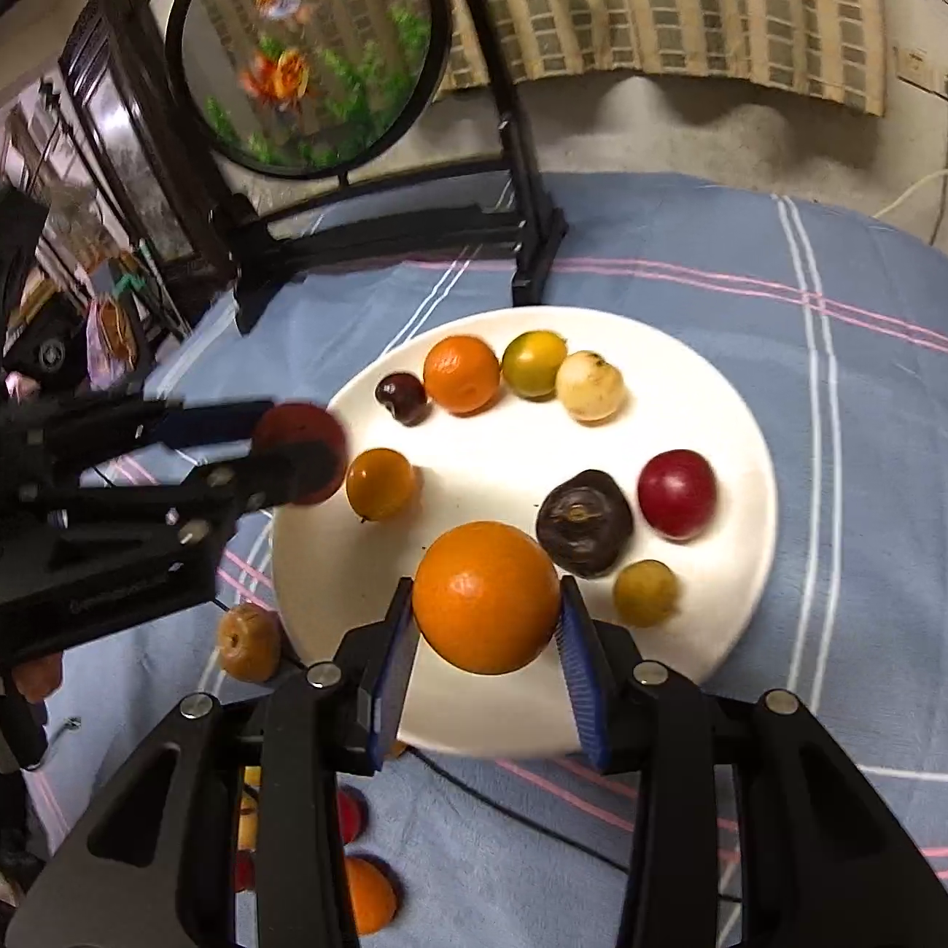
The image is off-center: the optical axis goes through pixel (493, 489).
Determine the 3D coordinates of the apple in the camera frame, defined as x right, y down, z forward, and express them in centimetres. (-7.0, -2.1, 15.7)
Where would the red plum be in the camera's coordinate system (x right, y down, z forward)? Give x, y, z in centimetres. (7.8, 0.7, 17.7)
